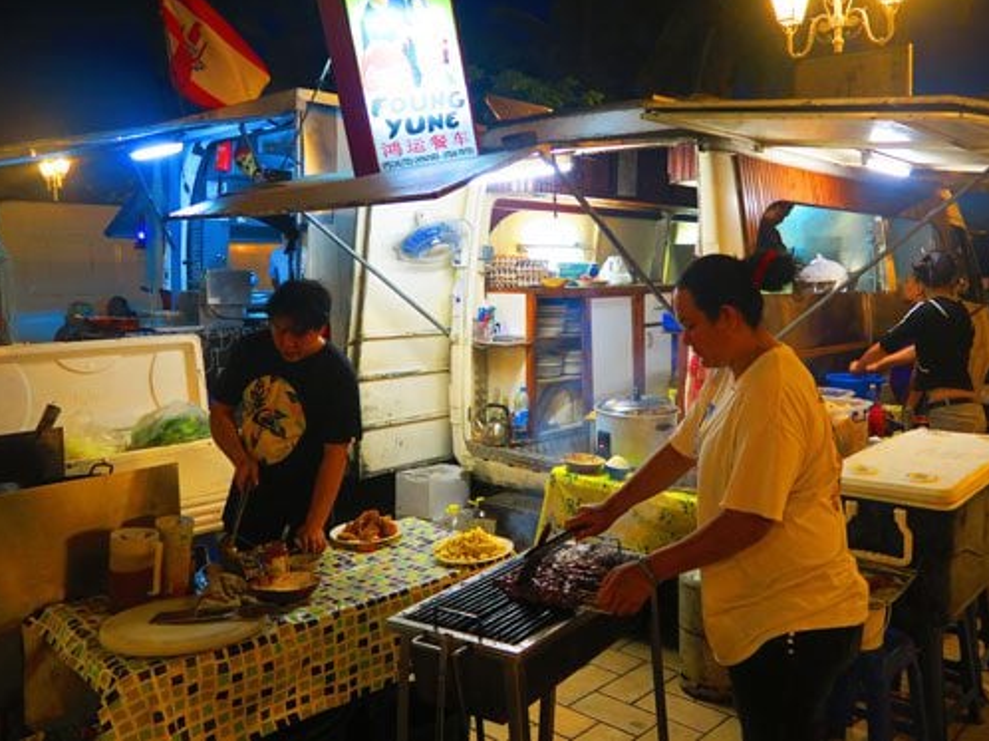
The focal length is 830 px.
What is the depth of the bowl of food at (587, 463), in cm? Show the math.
Endpoints: (565, 461), (605, 464)
True size ≈ 28.0 cm
Size in pixels = √((605 − 565)² + (464 − 461)²) = 40 px
Distance = focal length × true size ÷ size in pixels = 830 × 28.0 ÷ 40 = 581.0 cm
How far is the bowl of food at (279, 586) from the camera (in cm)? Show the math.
Endpoints: (250, 597), (319, 577)
True size ≈ 27.4 cm
Size in pixels = √((319 − 250)² + (597 − 577)²) = 72 px
Distance = focal length × true size ÷ size in pixels = 830 × 27.4 ÷ 72 = 315.9 cm
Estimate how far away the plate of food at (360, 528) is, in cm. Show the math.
Endpoints: (332, 544), (395, 520)
True size ≈ 32.3 cm
Size in pixels = √((395 − 332)² + (544 − 520)²) = 67 px
Distance = focal length × true size ÷ size in pixels = 830 × 32.3 ÷ 67 = 400.1 cm
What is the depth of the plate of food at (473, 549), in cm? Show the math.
Endpoints: (433, 556), (511, 540)
True size ≈ 35.6 cm
Size in pixels = √((511 − 433)² + (556 − 540)²) = 80 px
Distance = focal length × true size ÷ size in pixels = 830 × 35.6 ÷ 80 = 369.4 cm
